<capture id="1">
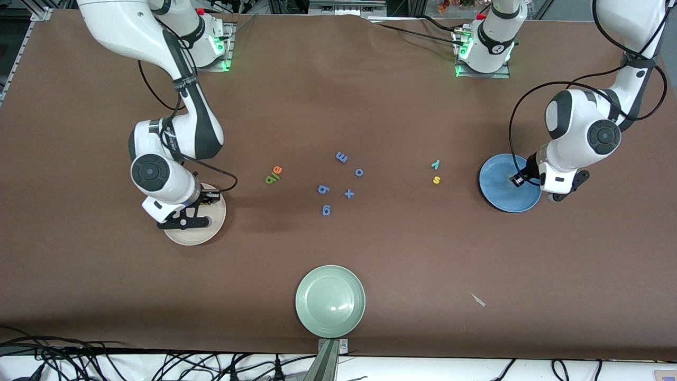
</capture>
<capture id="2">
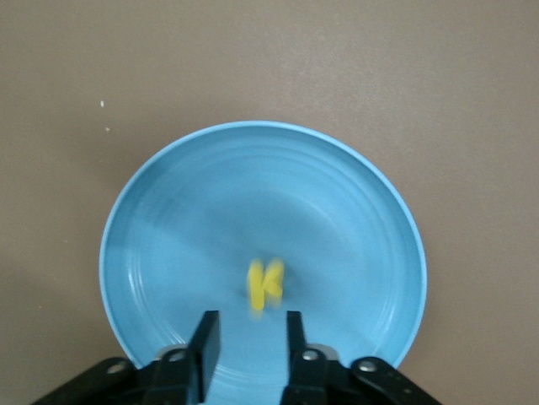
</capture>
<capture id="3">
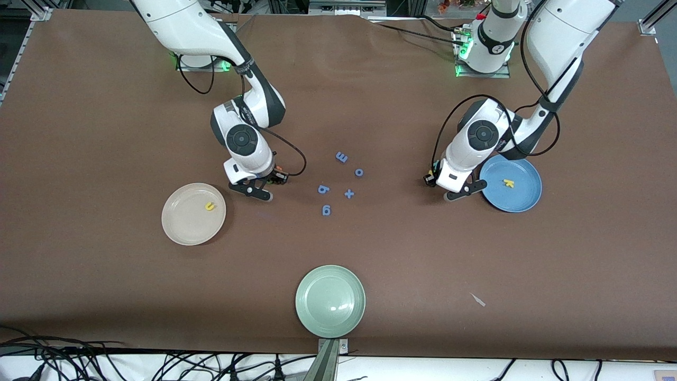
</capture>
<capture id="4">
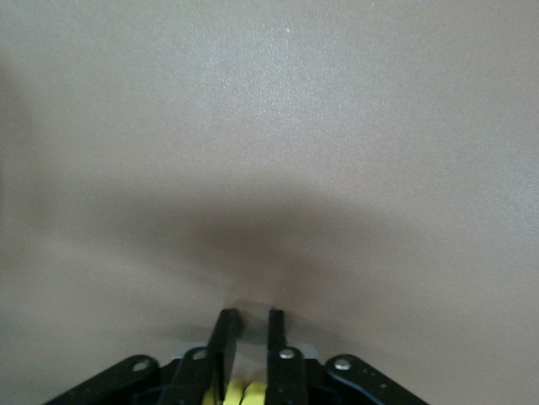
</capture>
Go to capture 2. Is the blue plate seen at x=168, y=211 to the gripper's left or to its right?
left

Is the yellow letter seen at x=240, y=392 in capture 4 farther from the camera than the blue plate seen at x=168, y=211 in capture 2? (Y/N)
N

